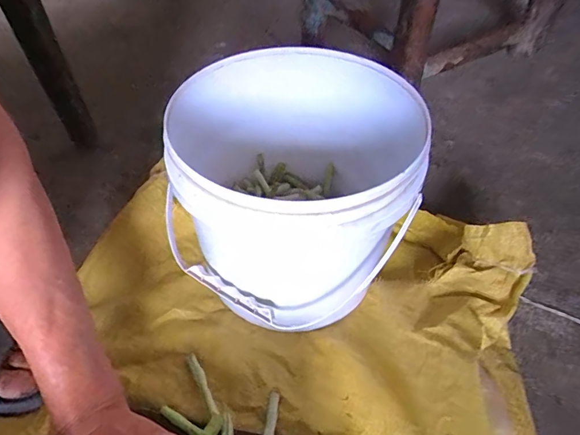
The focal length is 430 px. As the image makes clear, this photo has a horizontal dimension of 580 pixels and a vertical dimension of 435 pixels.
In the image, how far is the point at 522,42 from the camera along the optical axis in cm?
78.2

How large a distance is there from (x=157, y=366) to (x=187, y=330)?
0.043m

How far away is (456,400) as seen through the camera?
0.340 meters

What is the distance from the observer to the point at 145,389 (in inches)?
15.05

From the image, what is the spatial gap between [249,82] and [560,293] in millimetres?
398

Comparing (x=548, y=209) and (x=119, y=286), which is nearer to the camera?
(x=119, y=286)

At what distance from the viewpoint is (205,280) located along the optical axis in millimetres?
393

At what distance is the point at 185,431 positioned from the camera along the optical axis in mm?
347

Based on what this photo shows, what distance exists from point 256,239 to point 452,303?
0.680 ft

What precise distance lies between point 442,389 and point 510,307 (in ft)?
0.361

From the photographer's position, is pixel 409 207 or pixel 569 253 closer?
pixel 409 207

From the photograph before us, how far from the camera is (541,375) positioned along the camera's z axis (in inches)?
16.43

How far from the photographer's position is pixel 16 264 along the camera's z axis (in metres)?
0.281

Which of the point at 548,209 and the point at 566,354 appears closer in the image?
the point at 566,354

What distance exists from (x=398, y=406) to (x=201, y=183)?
0.241m

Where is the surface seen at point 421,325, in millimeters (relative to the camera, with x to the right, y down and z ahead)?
(118, 97, 392)

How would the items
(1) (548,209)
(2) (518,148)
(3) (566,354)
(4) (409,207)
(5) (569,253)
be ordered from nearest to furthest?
(4) (409,207), (3) (566,354), (5) (569,253), (1) (548,209), (2) (518,148)

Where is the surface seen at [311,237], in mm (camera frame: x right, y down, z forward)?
(15, 15, 319)

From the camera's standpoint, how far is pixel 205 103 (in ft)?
1.387

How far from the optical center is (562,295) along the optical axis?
47.7 cm

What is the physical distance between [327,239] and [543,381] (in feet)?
0.869

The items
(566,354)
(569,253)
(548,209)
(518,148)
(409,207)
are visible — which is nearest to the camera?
(409,207)

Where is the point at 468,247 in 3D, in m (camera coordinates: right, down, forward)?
(0.176, 0.030, 0.434)
